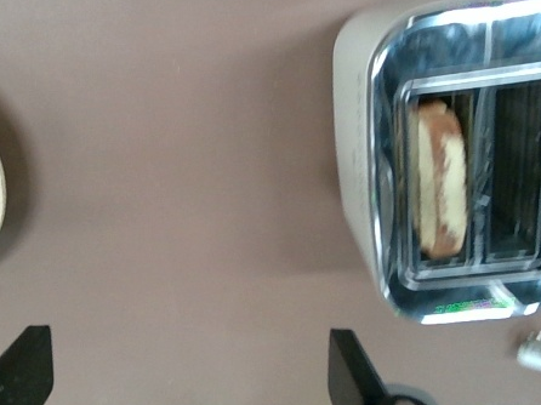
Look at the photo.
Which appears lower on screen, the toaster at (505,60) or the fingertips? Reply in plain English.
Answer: The fingertips are lower in the image.
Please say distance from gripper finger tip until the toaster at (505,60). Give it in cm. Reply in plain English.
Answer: I estimate 27.9cm.
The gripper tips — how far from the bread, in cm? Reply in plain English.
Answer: Looks like 23.5cm.
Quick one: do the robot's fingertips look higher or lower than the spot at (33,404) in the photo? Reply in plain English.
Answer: In the photo, the robot's fingertips appear higher than the spot at (33,404).
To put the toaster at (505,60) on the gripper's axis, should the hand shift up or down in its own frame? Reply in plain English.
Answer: The gripper should go up.
